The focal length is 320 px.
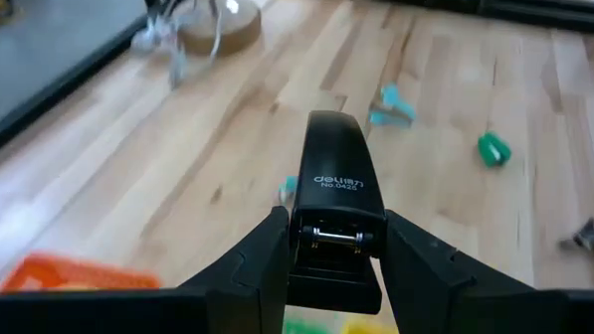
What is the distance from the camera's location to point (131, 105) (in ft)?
1.50

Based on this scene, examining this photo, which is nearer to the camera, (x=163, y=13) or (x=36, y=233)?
(x=36, y=233)

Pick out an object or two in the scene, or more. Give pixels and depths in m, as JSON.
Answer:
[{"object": "stapler", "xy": [331, 200], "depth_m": 0.100}]

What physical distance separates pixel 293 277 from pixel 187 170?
32.1 cm

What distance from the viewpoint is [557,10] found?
546 mm

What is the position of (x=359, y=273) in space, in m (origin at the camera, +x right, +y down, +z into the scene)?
(0.020, 0.033, 0.100)

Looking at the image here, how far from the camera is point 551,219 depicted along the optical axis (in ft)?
1.14

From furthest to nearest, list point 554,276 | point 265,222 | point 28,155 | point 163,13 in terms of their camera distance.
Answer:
point 163,13, point 28,155, point 554,276, point 265,222

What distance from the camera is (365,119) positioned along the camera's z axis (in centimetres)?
43.1

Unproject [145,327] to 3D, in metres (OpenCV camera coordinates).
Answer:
(-0.017, 0.018, 0.037)

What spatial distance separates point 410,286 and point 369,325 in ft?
0.76

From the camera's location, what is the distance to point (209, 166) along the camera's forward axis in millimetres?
393

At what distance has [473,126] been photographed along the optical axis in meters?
0.42

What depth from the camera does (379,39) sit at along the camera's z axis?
1.787 feet

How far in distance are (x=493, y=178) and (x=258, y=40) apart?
1.357ft

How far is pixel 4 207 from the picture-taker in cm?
35.8

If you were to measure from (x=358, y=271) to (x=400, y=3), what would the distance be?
0.65m

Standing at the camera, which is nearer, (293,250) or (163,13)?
(293,250)
